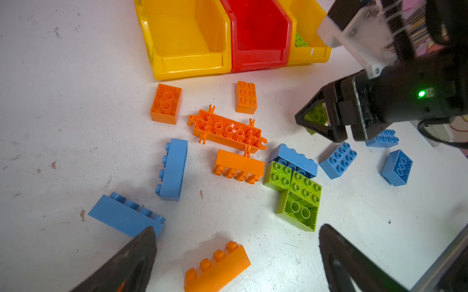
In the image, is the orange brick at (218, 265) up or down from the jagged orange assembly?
down
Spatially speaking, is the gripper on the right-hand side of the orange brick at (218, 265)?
Yes.
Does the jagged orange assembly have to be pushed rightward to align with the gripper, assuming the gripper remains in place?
Yes.
